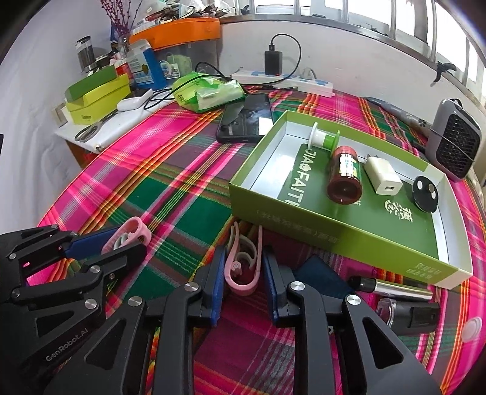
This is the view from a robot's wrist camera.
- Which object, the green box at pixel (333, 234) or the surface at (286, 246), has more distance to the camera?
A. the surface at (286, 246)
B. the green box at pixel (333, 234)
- A
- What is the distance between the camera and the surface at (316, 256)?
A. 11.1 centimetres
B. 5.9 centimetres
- A
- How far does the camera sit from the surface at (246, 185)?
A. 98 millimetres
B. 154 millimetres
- B
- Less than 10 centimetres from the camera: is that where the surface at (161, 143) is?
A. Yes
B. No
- B
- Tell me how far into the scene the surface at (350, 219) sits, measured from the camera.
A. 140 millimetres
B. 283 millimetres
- A
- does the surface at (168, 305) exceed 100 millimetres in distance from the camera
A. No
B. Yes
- A
